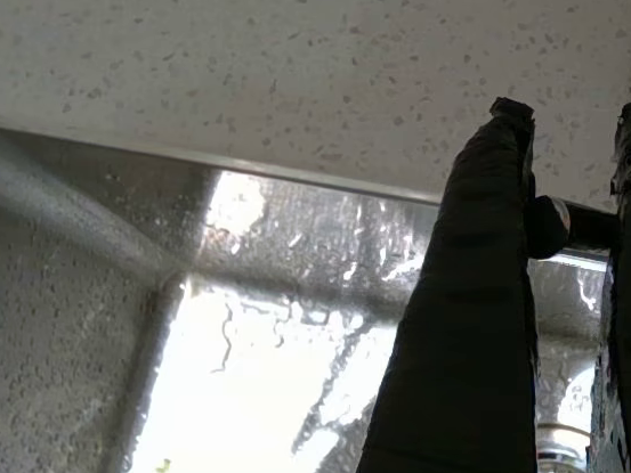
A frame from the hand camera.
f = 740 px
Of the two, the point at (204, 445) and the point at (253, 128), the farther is the point at (204, 445).
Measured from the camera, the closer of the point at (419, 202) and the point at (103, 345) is the point at (419, 202).
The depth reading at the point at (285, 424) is 42.6 centimeters.
